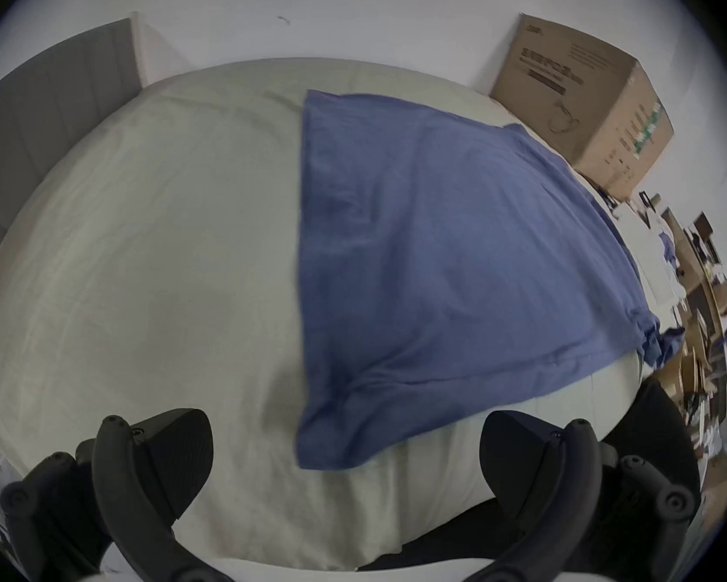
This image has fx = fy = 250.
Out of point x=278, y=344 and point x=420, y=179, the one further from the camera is point x=420, y=179.
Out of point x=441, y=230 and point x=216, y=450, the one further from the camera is point x=441, y=230.
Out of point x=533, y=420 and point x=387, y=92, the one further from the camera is point x=387, y=92.
